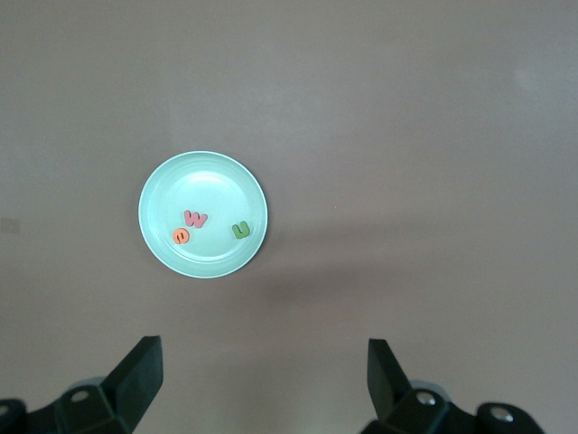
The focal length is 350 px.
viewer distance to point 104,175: 55.0 centimeters
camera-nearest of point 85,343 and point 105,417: point 105,417
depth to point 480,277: 58.1 centimeters
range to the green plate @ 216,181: 54.9 centimeters
